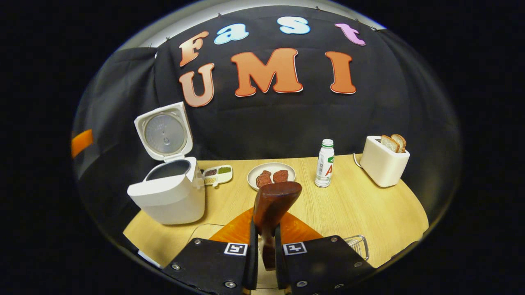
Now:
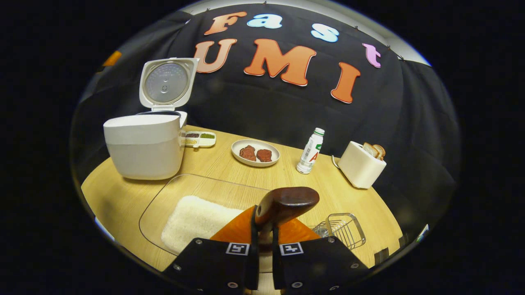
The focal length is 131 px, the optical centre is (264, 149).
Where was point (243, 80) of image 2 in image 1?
[239, 104]
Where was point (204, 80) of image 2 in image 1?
[203, 114]
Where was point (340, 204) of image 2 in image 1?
[363, 212]
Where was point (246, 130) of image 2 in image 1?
[260, 152]
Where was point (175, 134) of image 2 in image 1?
[190, 187]
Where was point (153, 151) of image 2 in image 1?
[176, 206]
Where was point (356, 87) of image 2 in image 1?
[353, 73]
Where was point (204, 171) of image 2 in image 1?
[228, 206]
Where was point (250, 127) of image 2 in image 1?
[264, 146]
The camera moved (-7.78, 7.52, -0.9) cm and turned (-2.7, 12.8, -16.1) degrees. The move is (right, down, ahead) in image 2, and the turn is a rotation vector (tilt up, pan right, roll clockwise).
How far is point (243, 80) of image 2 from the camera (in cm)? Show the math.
Same point in image 1: (239, 104)
Lens distortion: too large to triangulate
Depth by eye ~ 63.9 cm
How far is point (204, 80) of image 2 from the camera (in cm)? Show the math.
Same point in image 1: (203, 114)
Lens distortion: too large to triangulate
Depth by eye ~ 63.6 cm
